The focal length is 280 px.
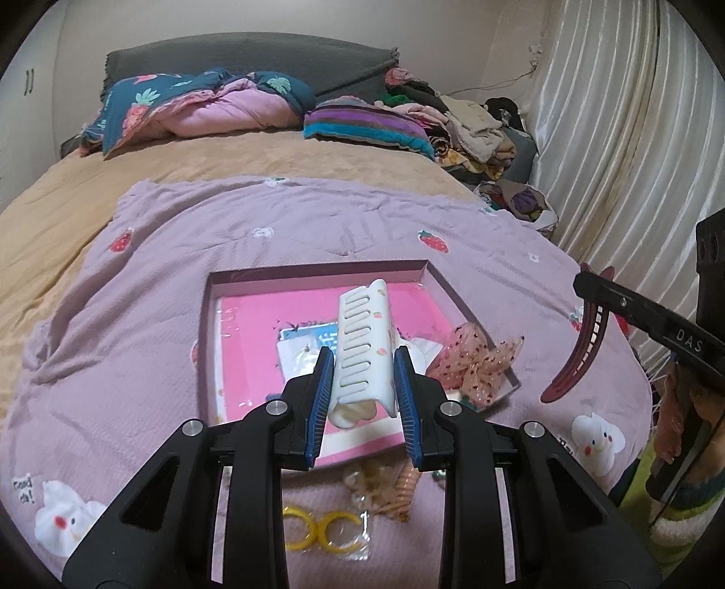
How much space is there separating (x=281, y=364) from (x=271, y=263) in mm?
163

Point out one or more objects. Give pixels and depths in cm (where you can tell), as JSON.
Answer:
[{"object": "lilac quilt", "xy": [150, 326], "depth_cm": 24.4}, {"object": "dotted mesh bow", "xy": [476, 363]}, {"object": "shallow box", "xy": [213, 317], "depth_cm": 27.9}]

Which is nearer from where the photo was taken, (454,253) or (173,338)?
(173,338)

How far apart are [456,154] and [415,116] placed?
1.207ft

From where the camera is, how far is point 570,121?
3.925 ft

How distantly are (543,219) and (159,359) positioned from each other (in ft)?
5.896

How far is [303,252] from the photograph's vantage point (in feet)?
1.329

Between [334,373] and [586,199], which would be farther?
[586,199]

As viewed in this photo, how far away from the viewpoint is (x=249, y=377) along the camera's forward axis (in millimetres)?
244

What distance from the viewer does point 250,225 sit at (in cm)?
42.8

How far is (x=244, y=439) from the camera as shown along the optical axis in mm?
63

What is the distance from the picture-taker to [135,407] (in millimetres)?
179

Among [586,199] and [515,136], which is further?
[515,136]

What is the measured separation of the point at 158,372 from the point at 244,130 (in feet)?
3.828

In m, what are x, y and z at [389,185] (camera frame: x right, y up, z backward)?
(0.076, 0.289, -0.740)

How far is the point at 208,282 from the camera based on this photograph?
0.922ft

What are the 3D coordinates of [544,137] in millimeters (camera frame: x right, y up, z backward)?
(1260, 1044, -1410)

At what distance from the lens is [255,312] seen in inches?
12.09
